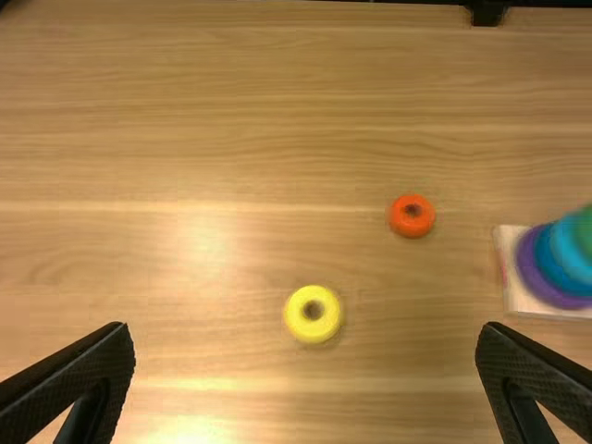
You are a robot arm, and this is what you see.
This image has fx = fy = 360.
From where the picture was taken, point x=119, y=73 is about 45.2 cm away.
The depth of point x=123, y=175 is 38.1 cm.
The depth at the table located at x=213, y=129 is 41.2 cm.
Between point x=118, y=303 and the table located at x=213, y=129, the distance is 21.0 cm.
Measured from the camera, point x=442, y=373 is 29.7 cm away.
